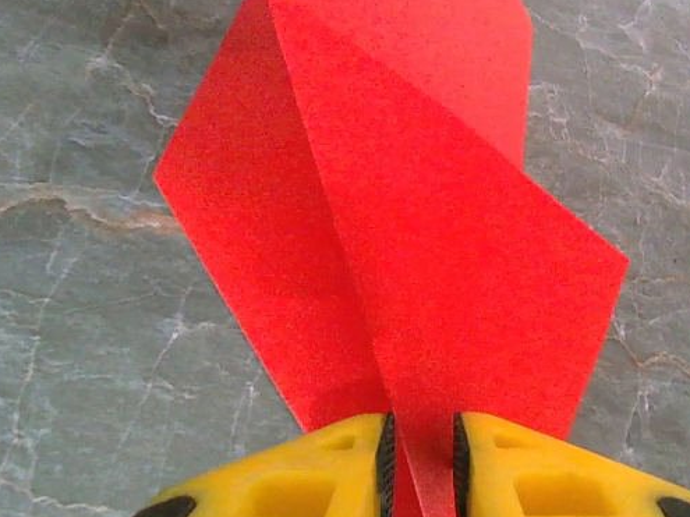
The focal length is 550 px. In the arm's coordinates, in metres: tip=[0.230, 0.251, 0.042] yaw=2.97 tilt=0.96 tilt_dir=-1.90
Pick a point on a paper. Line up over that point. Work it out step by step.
Paper: pixel (393, 184)
Going straight down, the gripper lands at: (415, 447)
Offset right in the picture ≈ -0.008 m
Offset up in the picture ≈ 0.043 m
Picture right, in the arm's axes = (cos(yaw), sin(yaw)) = (cos(2.97), sin(2.97)) = (-0.985, 0.171)
Picture up, in the arm's axes = (-sin(yaw), cos(yaw)) = (-0.171, -0.985)
Move = offset right · picture right + offset up · picture up = -0.008 · (-0.985, 0.171) + 0.043 · (-0.171, -0.985) = (0.001, -0.044) m
Goal = tip + move = (0.230, 0.251) + (0.001, -0.044) = (0.231, 0.207) m
Length of the move = √(0.001² + (-0.044)²) = 0.044 m
Lined up to begin with (within 0.02 m)? 0.044 ≥ 0.02, so no
